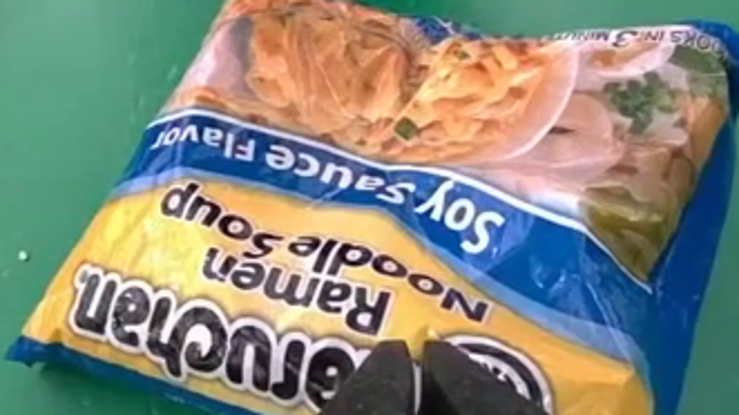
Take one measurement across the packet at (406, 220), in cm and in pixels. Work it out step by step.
True size: about 12.1 cm
Edge pixels: (116, 187), (713, 255)
Size in the image = sqrt((713 - 116)^2 + (255 - 187)^2) = 601 px
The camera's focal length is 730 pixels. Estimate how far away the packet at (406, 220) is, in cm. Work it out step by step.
Depth = focal length * true size / size in the image = 730 * 12.1 / 601 = 14.7 cm
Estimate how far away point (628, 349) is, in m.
0.116
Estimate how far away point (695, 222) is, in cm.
13.3
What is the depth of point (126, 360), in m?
0.142
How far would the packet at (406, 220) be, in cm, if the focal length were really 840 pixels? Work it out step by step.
Depth = focal length * true size / size in the image = 840 * 12.1 / 601 = 16.9 cm
